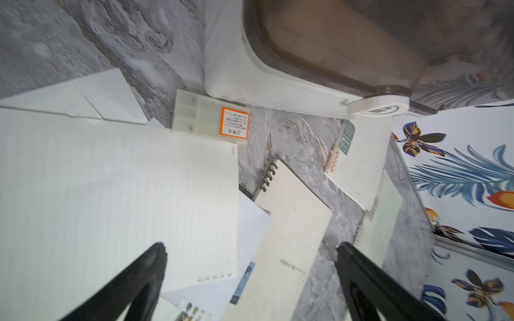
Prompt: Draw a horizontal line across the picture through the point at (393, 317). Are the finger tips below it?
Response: No.

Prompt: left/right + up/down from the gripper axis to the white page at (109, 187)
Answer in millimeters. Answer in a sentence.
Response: The alignment correction needed for the white page at (109, 187) in the tool frame is 149 mm left and 27 mm down.

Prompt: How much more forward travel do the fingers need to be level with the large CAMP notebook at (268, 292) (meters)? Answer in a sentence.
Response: In the gripper's forward direction, the gap from the tips to the large CAMP notebook at (268, 292) measures 0.101 m.

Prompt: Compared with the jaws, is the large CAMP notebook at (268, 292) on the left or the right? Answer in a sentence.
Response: The side of the gripper that the large CAMP notebook at (268, 292) is on is the right.

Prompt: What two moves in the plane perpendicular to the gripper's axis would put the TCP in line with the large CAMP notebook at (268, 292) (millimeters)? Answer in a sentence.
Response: Aligning the claw with the large CAMP notebook at (268, 292) in the tool frame takes 25 mm right and 234 mm down.

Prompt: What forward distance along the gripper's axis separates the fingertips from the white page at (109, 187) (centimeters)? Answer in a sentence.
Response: The forward distance from the fingertips along the gripper's pointing direction to the white page at (109, 187) is 8.8 cm.

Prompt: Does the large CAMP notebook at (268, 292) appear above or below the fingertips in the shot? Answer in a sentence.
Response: The large CAMP notebook at (268, 292) appears below the fingertips in the shot.

